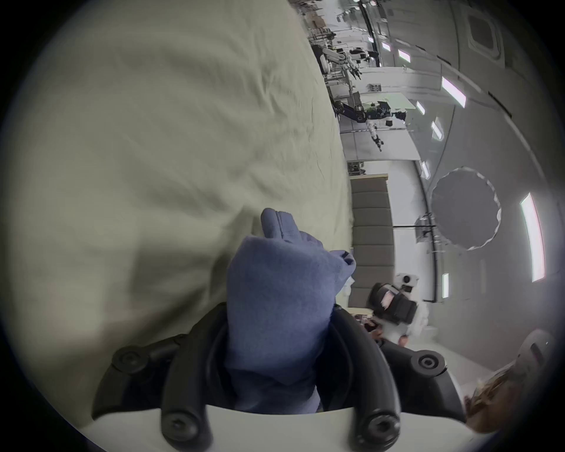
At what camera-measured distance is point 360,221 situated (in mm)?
1269

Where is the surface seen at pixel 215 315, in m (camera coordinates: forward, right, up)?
(0.070, -0.033, -0.043)

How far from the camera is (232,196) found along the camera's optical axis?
10.6 centimetres

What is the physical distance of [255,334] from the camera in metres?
0.061

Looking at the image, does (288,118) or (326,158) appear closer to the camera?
(288,118)

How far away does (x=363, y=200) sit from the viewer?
1.320 meters

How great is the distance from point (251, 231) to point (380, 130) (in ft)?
13.203

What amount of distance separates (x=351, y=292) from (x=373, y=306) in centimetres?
106.6

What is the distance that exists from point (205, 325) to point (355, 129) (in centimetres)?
412.0

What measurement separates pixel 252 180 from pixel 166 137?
0.074 metres

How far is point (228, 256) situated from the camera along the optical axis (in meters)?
0.102

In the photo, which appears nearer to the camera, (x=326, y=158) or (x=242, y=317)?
(x=242, y=317)

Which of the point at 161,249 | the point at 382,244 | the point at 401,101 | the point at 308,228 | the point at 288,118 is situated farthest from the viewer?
the point at 401,101

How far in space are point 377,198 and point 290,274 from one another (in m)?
1.474

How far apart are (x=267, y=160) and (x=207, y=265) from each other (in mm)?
105

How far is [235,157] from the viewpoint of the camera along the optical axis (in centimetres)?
10.6

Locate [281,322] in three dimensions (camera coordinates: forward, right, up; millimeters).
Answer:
(62, -1, -40)

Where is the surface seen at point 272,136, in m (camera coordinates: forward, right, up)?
(0.154, -0.010, 0.092)

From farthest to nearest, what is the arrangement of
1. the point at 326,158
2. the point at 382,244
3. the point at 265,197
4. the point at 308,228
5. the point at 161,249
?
the point at 382,244, the point at 326,158, the point at 308,228, the point at 265,197, the point at 161,249

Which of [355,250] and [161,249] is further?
[355,250]

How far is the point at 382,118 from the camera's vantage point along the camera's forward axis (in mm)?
1917

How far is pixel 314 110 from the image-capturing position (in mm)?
345

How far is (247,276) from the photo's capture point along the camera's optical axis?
67 millimetres
